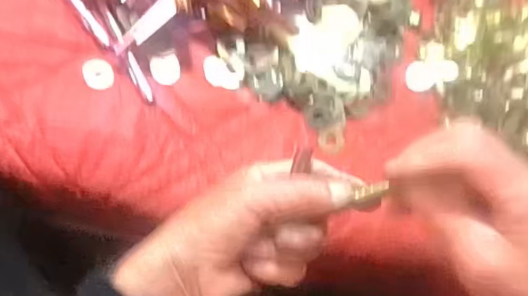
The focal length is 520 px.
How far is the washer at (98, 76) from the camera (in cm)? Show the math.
Endpoints: (82, 74), (115, 74)
Real size ~ 2.4 cm
Size in the image = 115 - 82 = 33 px
Distance = focal length * real size / size in the image = 520 * 2.4 / 33 = 37.8 cm
